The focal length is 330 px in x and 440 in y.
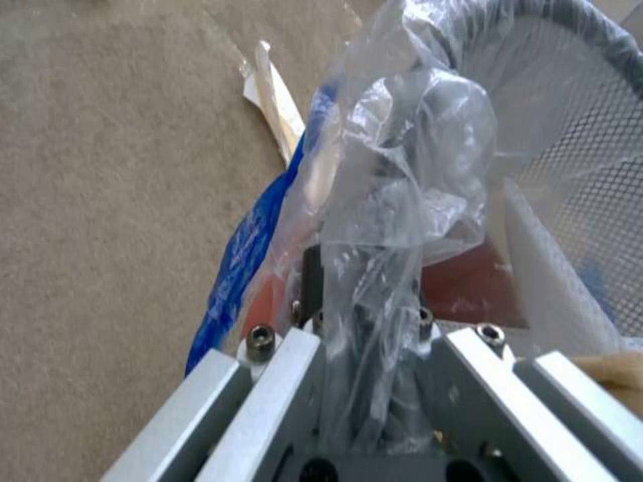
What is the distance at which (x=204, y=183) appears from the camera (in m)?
0.464

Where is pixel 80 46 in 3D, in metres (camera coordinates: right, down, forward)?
(-0.335, -0.201, 0.447)

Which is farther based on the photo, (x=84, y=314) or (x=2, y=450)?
(x=84, y=314)

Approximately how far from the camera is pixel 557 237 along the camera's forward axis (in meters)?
0.194

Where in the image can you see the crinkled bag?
[396, 167]

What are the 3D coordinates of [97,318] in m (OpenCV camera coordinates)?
(-0.225, 0.059, 0.324)

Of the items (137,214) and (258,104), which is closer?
(137,214)

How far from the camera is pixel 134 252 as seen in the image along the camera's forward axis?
0.371m

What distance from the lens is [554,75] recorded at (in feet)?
0.473

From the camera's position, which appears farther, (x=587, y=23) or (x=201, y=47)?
(x=201, y=47)

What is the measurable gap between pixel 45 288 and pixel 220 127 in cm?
29.5

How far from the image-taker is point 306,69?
2.476 ft

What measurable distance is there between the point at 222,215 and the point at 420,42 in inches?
15.41

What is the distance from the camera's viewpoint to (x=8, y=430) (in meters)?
0.259

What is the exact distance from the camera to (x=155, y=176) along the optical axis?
42.7 cm

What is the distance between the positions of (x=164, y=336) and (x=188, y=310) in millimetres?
35

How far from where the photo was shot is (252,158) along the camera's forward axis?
0.540 meters

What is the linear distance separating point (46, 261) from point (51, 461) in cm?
14.3
